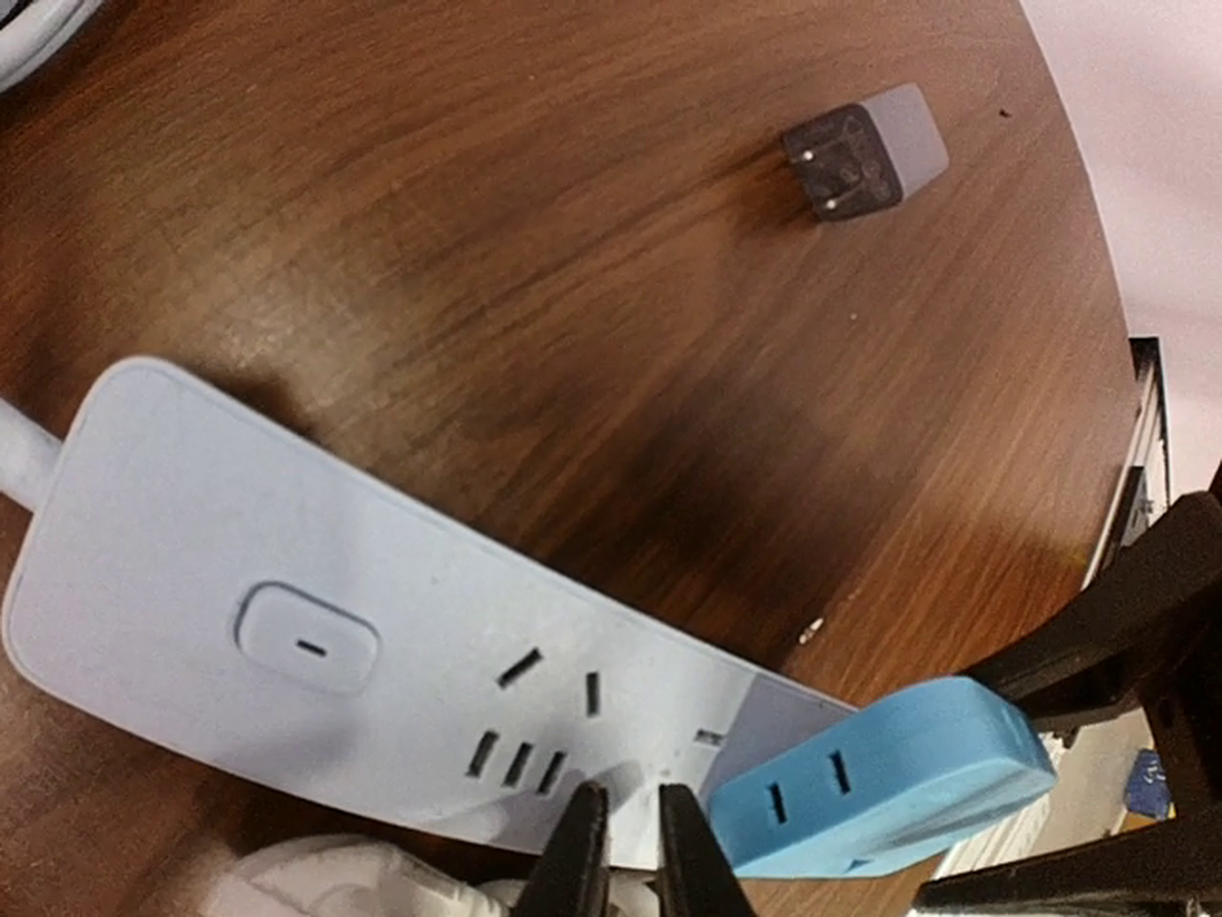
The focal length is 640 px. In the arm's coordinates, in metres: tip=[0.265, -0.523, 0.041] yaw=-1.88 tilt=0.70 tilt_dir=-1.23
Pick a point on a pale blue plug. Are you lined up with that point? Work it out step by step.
Pale blue plug: at (940, 759)
Spot straight below the gripper: (616, 797)
Error right in the picture ≈ 0.031 m
Error up in the picture ≈ 0.012 m
Picture right, in the arm's axes = (cos(yaw), sin(yaw)) = (cos(-1.88), sin(-1.88)) = (-0.304, -0.953)
Picture up, in the arm's axes = (-sin(yaw), cos(yaw)) = (0.953, -0.304)
Move = error right * picture right + error up * picture up = 0.031 * (-0.304, -0.953) + 0.012 * (0.953, -0.304) = (0.002, -0.033) m
Target = tip + move = (0.265, -0.523) + (0.002, -0.033) = (0.267, -0.556) m
Length of the move = sqrt(0.002^2 + (-0.033)^2) = 0.033 m
Lined up (within 0.02 m)? 0.033 >= 0.02, so no
